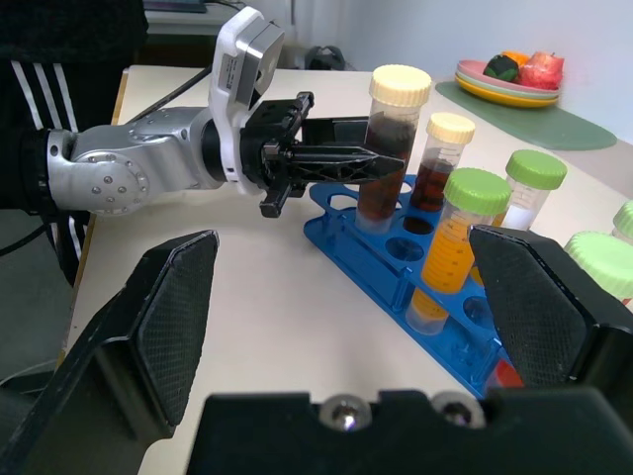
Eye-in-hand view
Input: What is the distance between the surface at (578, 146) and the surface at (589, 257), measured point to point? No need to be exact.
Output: About 538 millimeters.
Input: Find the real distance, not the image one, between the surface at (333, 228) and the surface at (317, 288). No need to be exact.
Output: About 48 millimeters.
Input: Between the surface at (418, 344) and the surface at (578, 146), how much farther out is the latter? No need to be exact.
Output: About 332 millimeters.
